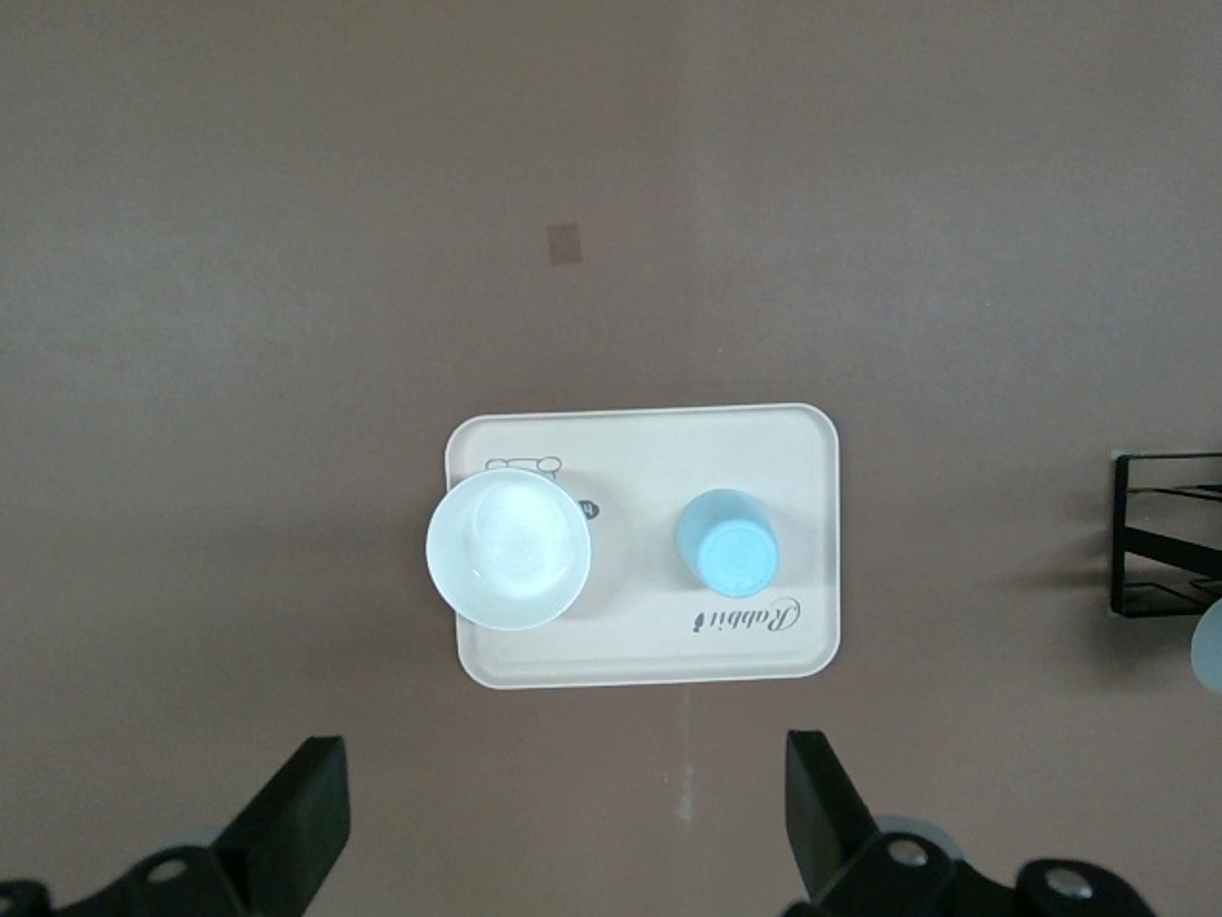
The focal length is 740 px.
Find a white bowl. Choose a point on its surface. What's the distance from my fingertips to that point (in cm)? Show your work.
Where the fingertips would meet: pixel (570, 746), depth ≈ 16.4 cm
White bowl: pixel (506, 549), depth ≈ 57.7 cm
Ahead = object depth - fingertip depth = 57.7 - 16.4 = 41.3 cm
Right of the fingertips ≈ -7.5 cm
Down from the fingertips ≈ 0.2 cm
Distance = √(ahead² + right² + down²) = √(41.3² + (-7.5)² + 0.2²) = 42.0 cm
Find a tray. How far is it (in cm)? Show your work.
Location: (646, 625)
Edges: (639, 411), (650, 682)
Apparent size = √((650 - 639)² + (682 - 411)²) = 271 px
Real size ≈ 22.0 cm
Distance = focal length × real size / apparent size = 740 × 22.0 / 271 = 60.1 cm
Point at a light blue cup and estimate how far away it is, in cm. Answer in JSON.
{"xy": [722, 533], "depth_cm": 49.6}
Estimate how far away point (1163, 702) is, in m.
0.605
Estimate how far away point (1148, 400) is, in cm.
57.9
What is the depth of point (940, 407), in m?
0.581
